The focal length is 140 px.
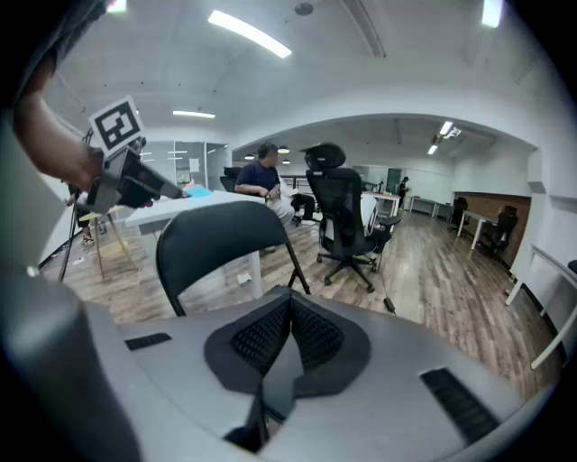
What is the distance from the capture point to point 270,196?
5.193 ft

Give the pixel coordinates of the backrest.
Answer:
(225, 238)

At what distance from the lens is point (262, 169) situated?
146.7 centimetres
